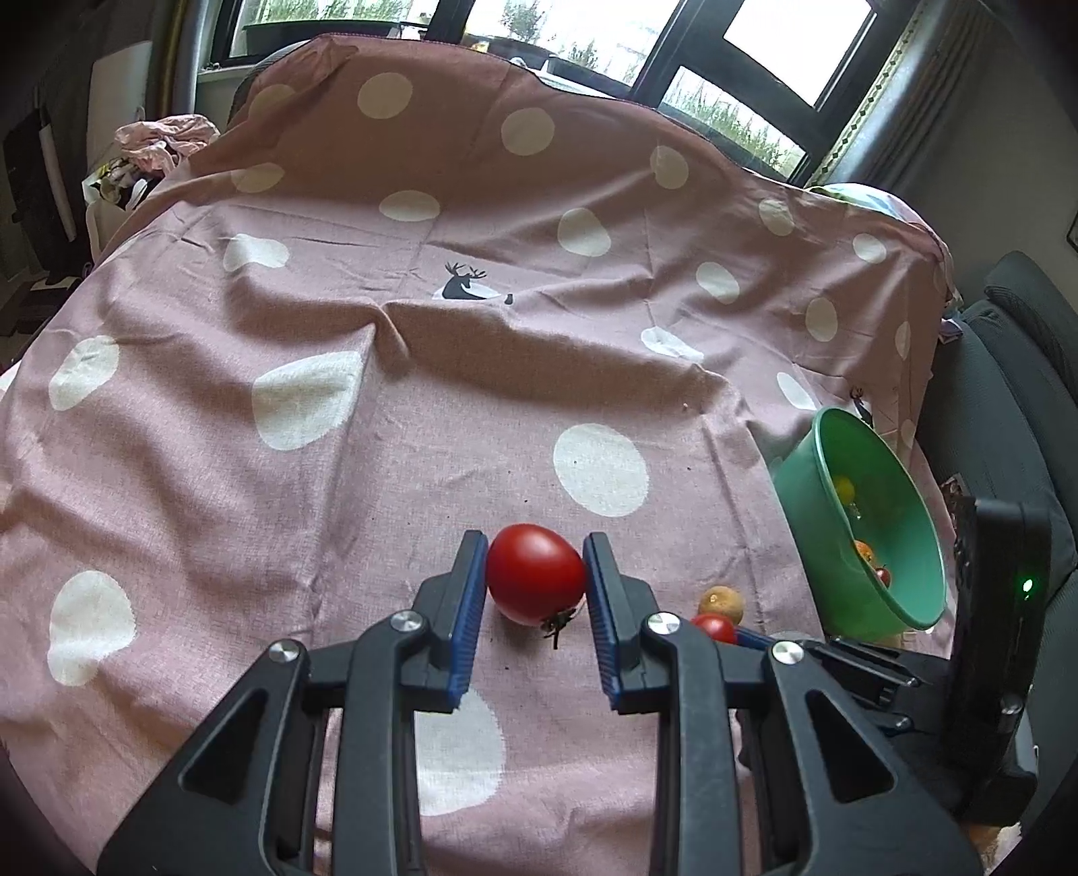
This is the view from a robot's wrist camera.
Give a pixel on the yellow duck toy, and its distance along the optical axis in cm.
I can't find the yellow duck toy in this picture.

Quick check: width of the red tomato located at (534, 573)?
3.0 cm.

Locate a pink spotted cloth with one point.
(405, 405)

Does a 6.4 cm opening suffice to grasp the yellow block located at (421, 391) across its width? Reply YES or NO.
I'd need a view that shows the yellow block, and this one doesn't.

